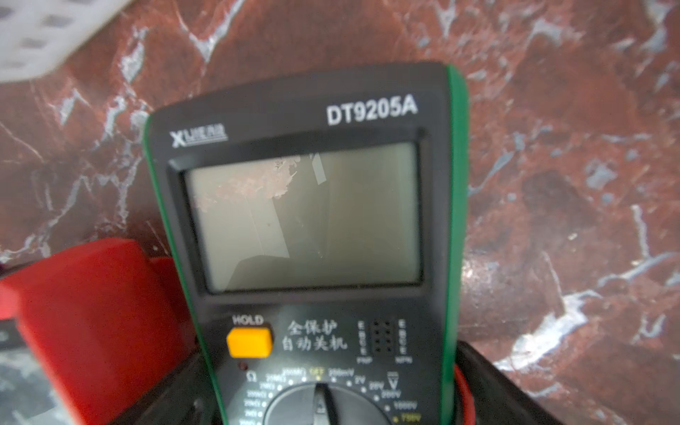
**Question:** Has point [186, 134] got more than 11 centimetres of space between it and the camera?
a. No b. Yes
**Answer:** a

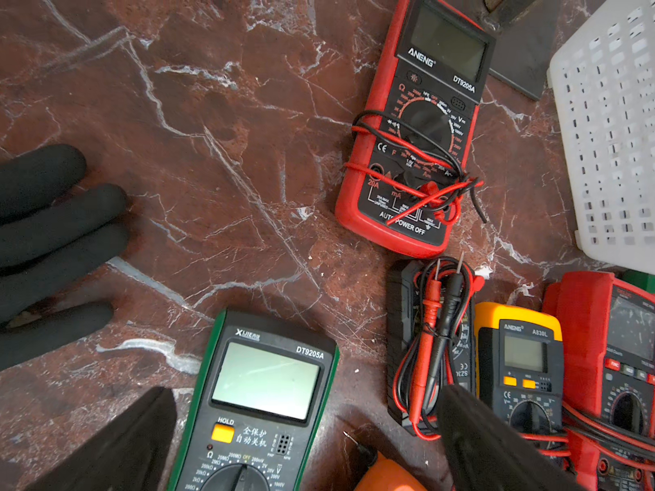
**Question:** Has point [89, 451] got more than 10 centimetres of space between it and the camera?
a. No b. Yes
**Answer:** a

